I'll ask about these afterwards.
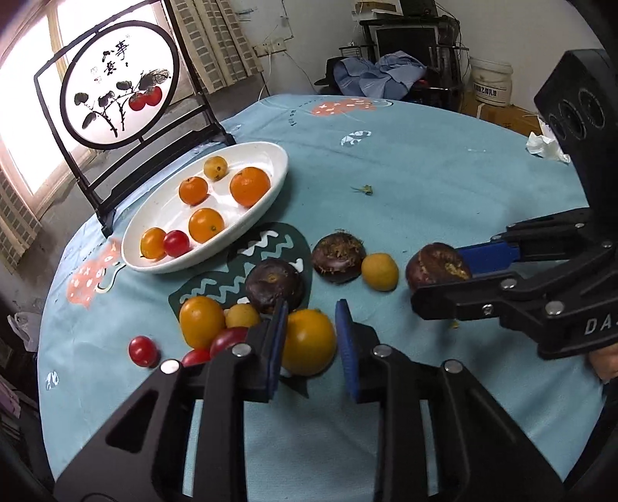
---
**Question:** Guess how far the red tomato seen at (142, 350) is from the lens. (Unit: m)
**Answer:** Approx. 0.151 metres.

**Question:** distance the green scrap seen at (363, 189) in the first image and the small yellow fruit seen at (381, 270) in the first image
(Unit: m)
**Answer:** Approx. 0.117 metres.

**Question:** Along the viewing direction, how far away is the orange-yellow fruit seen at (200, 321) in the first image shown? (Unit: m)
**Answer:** Approx. 0.150 metres.

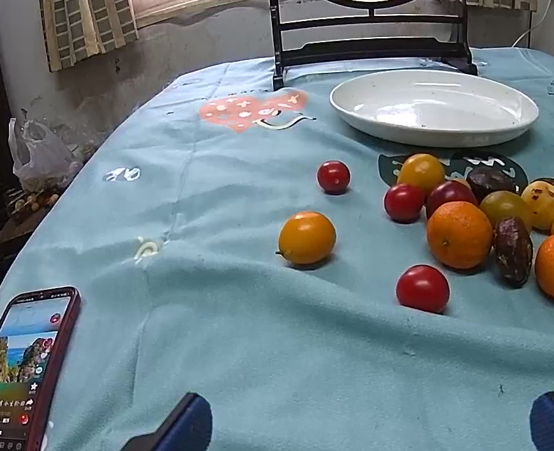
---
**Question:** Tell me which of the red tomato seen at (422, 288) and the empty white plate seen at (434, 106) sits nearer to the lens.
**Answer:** The red tomato.

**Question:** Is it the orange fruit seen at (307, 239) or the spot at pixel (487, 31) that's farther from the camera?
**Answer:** The spot at pixel (487, 31).

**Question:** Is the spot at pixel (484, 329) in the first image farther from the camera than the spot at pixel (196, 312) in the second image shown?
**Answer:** No.

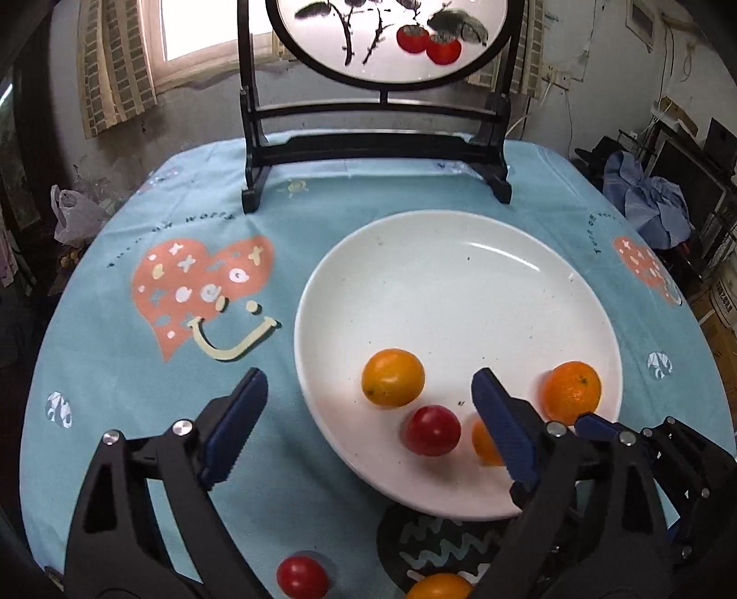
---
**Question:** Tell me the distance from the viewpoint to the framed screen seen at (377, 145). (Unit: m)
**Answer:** Approx. 0.347 metres.

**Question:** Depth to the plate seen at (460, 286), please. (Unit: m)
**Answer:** Approx. 0.239 metres.

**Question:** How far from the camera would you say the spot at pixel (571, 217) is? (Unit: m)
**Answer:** Approx. 0.331 metres.

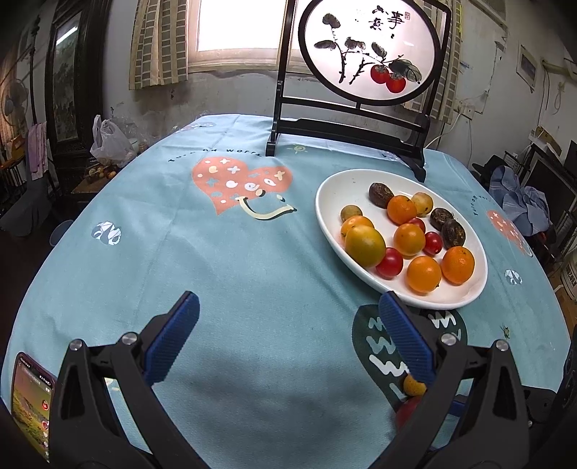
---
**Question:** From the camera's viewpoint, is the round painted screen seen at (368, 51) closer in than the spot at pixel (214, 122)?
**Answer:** Yes.

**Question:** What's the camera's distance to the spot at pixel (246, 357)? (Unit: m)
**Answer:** Approx. 0.148 metres.

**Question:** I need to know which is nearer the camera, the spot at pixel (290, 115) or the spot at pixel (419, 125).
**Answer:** The spot at pixel (419, 125).

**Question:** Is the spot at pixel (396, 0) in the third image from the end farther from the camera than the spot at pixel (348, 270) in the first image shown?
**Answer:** Yes.

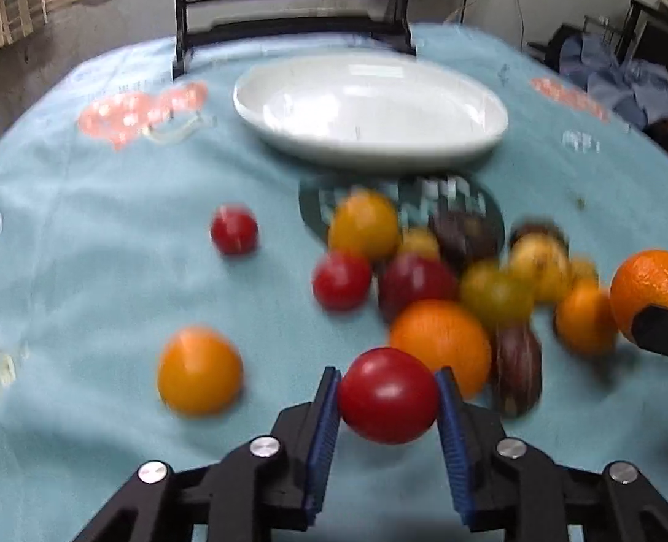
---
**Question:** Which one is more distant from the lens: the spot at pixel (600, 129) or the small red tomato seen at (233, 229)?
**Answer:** The spot at pixel (600, 129).

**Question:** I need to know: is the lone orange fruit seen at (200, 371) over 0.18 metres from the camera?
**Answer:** No.

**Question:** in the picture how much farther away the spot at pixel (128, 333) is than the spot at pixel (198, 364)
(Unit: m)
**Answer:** Approx. 0.037 metres.

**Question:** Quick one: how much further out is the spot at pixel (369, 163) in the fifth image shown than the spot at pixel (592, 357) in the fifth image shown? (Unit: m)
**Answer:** Approx. 0.082 metres.

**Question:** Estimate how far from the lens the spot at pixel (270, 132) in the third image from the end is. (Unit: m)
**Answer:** Approx. 0.834 metres.

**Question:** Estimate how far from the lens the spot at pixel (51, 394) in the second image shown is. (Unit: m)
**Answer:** Approx. 0.209 metres.

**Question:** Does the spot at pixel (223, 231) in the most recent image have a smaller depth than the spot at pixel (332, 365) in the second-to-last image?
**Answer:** No.

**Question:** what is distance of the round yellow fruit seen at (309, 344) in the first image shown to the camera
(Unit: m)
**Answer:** Approx. 0.120 metres.

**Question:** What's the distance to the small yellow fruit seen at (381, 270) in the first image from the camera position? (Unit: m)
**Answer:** Approx. 0.153 metres.

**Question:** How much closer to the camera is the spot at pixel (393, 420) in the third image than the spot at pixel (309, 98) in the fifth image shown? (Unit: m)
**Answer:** 0.203 metres.

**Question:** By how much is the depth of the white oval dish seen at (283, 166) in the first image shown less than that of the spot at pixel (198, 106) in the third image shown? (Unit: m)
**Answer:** 0.445 metres.

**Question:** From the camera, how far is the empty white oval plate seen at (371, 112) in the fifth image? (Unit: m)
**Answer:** Approx. 0.346 metres.

